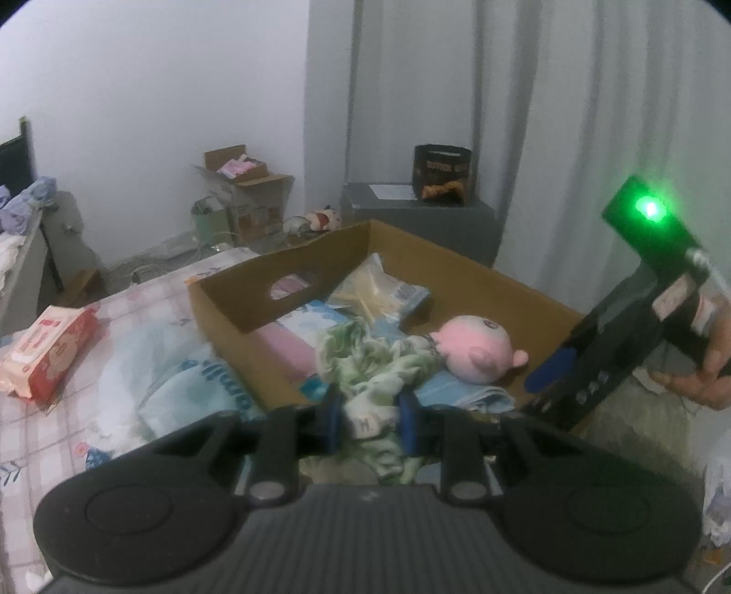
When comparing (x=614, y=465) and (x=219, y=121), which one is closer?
(x=614, y=465)

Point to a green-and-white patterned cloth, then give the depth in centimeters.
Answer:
(370, 361), 13.9 centimeters

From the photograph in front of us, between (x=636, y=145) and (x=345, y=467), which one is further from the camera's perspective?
(x=636, y=145)

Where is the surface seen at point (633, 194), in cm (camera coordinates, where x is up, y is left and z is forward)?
(6.1, -13.6, 13.2)

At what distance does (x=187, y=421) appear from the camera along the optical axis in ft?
0.679

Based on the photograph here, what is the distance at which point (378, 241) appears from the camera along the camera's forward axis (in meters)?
0.493

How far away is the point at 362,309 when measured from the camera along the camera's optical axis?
44.3 cm

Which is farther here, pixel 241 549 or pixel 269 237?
pixel 269 237

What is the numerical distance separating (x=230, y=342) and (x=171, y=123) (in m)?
1.767

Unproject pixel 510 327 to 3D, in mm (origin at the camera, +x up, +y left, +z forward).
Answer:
(-20, -168, 392)

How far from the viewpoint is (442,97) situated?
47.15 inches

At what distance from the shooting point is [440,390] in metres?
0.345

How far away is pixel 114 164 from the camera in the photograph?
1.252 meters

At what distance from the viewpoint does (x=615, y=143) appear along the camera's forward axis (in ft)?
2.677

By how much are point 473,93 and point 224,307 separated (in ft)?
4.177

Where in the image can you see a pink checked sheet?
[69,434]

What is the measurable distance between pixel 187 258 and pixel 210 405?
1.614 metres

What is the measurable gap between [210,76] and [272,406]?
1.919 metres

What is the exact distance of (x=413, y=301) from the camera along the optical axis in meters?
0.435

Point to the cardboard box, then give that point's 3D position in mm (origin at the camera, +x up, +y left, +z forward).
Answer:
(320, 256), at (73, 69, 450)
